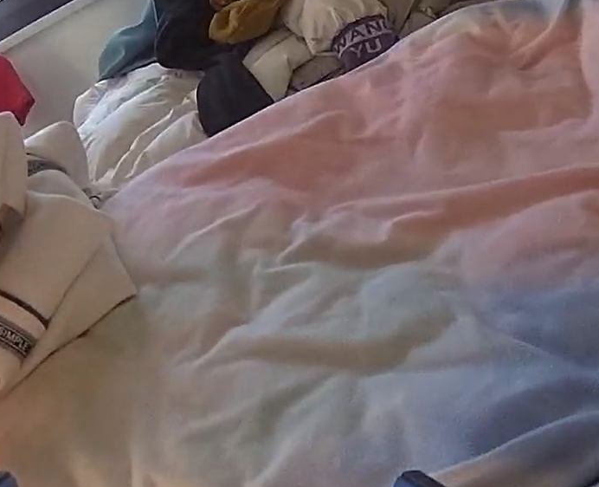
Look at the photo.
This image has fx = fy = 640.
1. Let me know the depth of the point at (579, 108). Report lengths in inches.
~14.9 inches
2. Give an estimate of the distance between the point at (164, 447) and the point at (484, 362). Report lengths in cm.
~14.2 centimeters
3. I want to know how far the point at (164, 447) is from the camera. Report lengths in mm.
~268 millimeters
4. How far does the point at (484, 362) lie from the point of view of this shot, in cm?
~24.4 centimeters
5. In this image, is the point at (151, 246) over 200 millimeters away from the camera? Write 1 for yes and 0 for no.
1
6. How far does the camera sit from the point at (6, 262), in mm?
~349 millimeters
